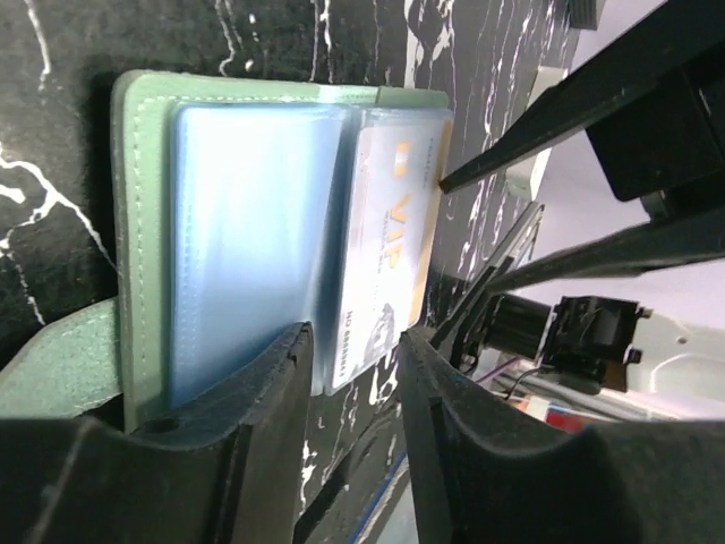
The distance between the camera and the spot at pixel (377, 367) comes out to 25 cm.
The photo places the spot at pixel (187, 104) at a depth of 9 cm.
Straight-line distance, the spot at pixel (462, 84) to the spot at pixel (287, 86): 16 cm.
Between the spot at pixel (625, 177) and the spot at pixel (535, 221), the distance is 56 cm.
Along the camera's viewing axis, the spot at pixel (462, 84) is 25 cm out.
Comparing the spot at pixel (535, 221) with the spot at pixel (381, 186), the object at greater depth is the spot at pixel (535, 221).
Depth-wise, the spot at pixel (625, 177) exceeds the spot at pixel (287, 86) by 8 cm.
